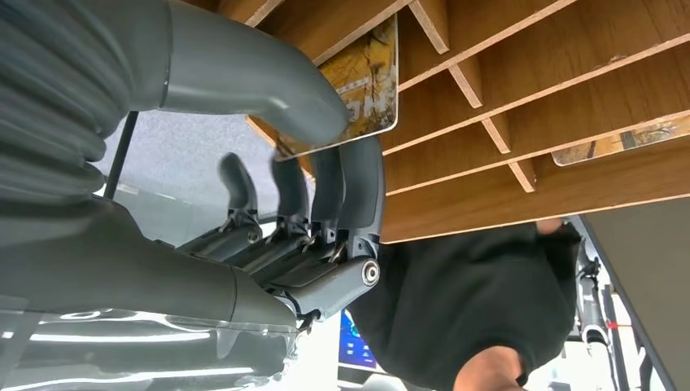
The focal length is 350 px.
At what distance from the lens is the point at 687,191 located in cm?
11.6
